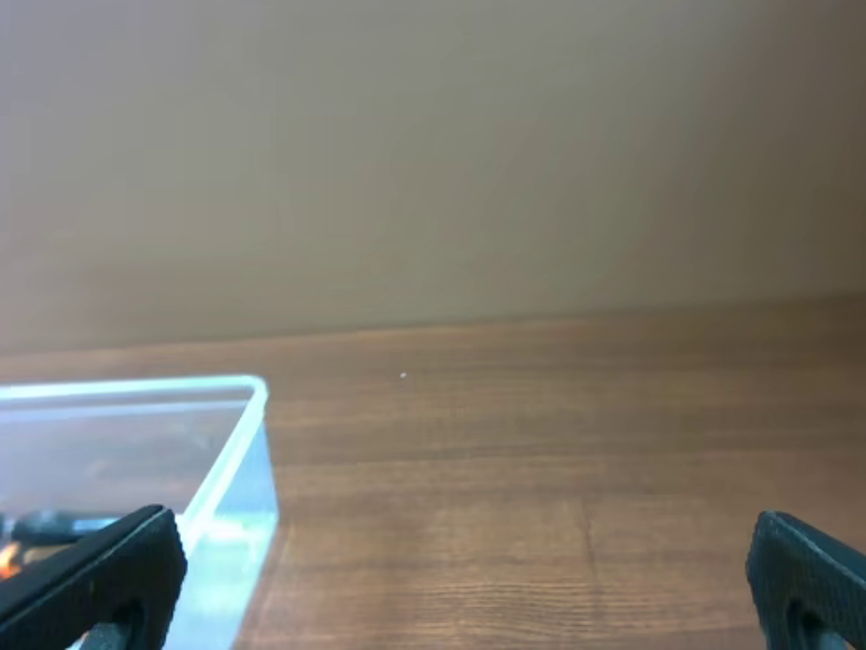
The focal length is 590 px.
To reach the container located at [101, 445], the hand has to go left.
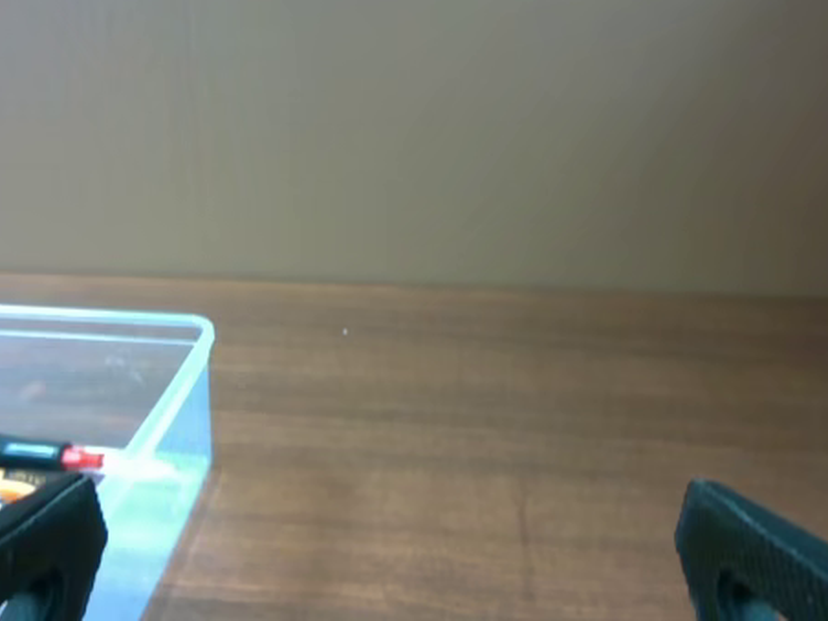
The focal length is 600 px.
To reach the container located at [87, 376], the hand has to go left.
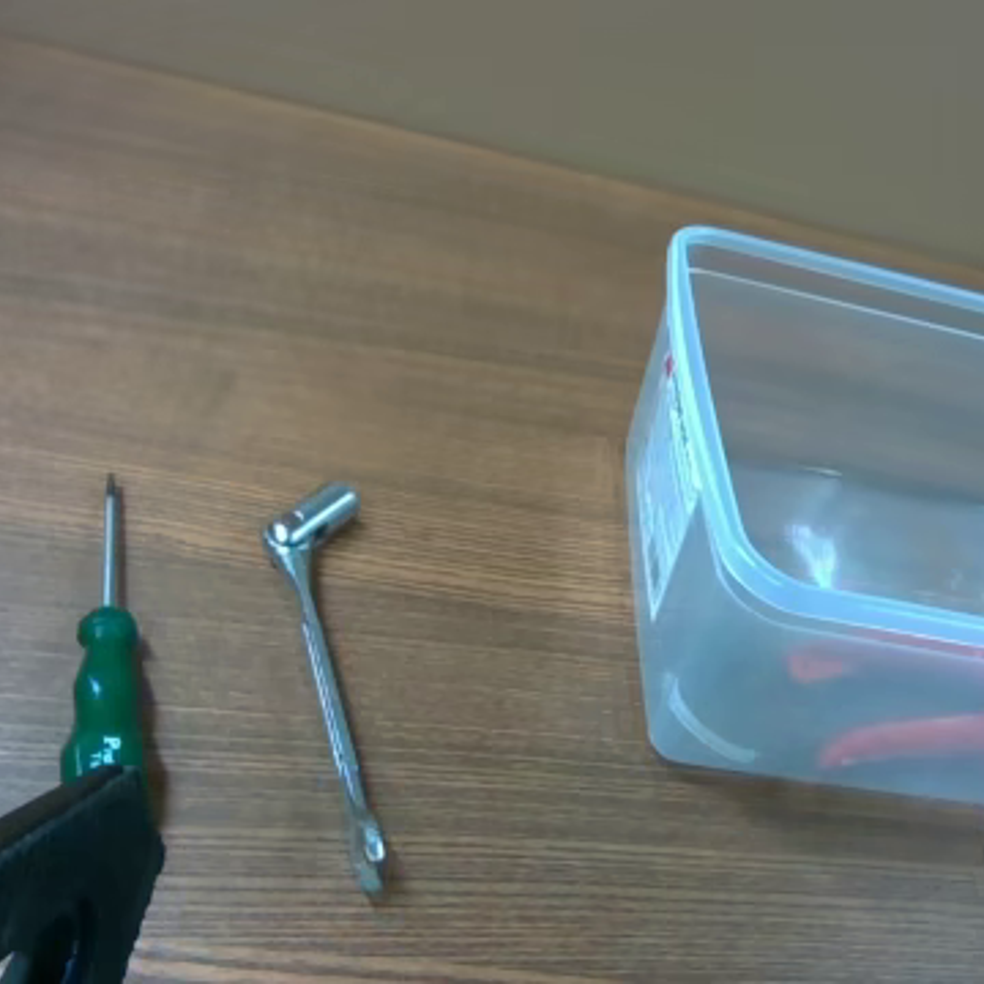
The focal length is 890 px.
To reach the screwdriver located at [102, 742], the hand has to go left.
